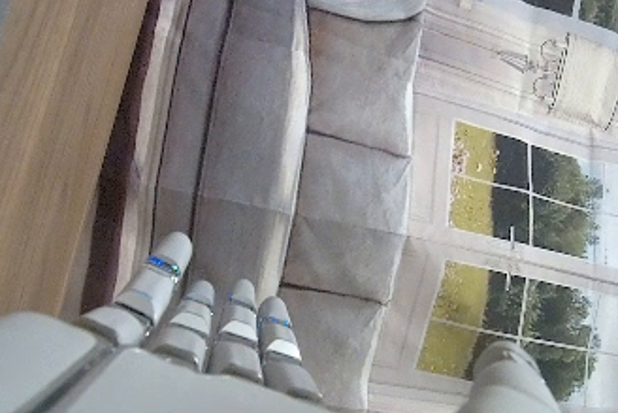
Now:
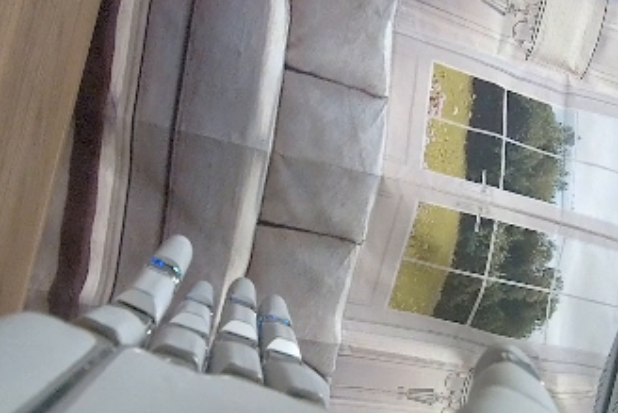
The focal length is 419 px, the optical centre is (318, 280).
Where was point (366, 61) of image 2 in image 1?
[387, 121]
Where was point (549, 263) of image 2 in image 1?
[585, 320]
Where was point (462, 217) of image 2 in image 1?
[492, 276]
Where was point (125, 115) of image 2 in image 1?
[148, 183]
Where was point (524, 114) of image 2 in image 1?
[550, 168]
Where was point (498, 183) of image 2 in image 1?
[527, 240]
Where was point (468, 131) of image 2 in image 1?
[493, 187]
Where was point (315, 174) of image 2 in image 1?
[339, 235]
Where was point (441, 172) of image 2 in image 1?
[468, 230]
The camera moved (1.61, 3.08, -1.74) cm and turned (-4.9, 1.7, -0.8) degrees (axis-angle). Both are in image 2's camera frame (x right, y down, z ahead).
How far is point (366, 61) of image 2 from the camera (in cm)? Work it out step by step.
Match in image 1: (387, 121)
Lens distortion: small, but non-square pixels can throw off triangulation
Depth by eye: about 57.4 cm
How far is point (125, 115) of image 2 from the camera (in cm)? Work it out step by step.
Match in image 1: (148, 183)
Lens distortion: small, but non-square pixels can throw off triangulation
Depth by eye: about 51.1 cm
